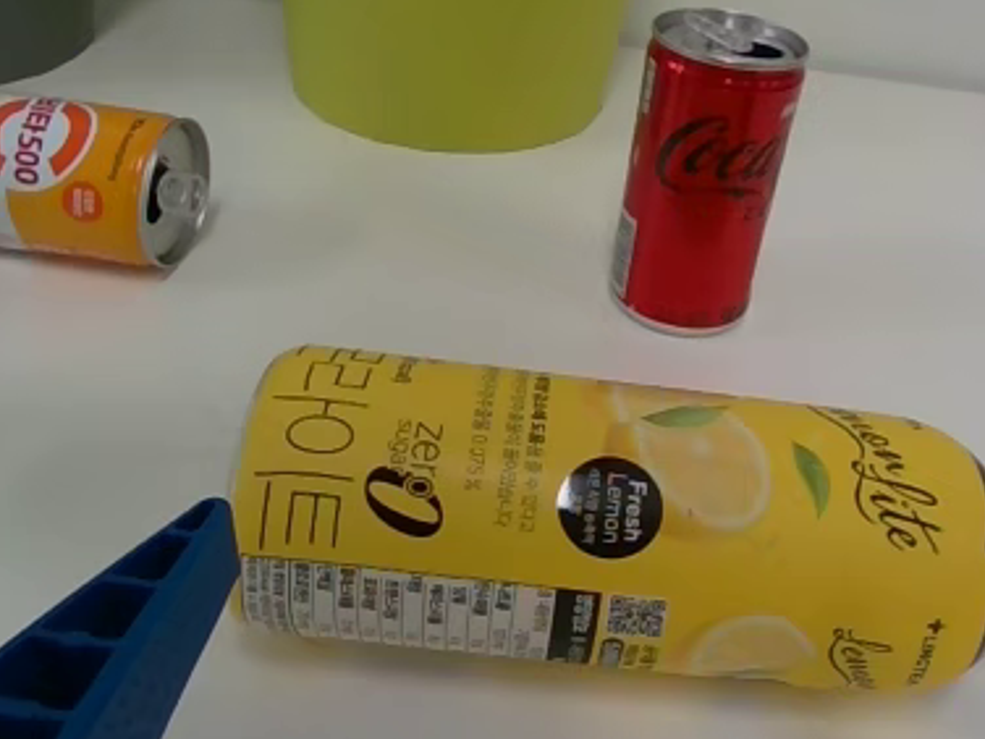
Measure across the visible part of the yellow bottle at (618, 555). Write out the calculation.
True size ≈ 6.0 cm
Opposite edges: (605, 663), (639, 385)
Size in the image = √((639 - 605)² + (663 - 385)²) = 280 px
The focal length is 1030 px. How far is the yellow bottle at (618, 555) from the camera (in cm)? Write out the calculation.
Depth = focal length · true size / size in the image = 1030 · 6.0 / 280 = 22.1 cm
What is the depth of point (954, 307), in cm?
40.7
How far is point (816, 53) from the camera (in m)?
0.633
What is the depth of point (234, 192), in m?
0.407
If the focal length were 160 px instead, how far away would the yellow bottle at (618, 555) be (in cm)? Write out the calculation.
Depth = focal length · true size / size in the image = 160 · 6.0 / 280 = 3.4 cm
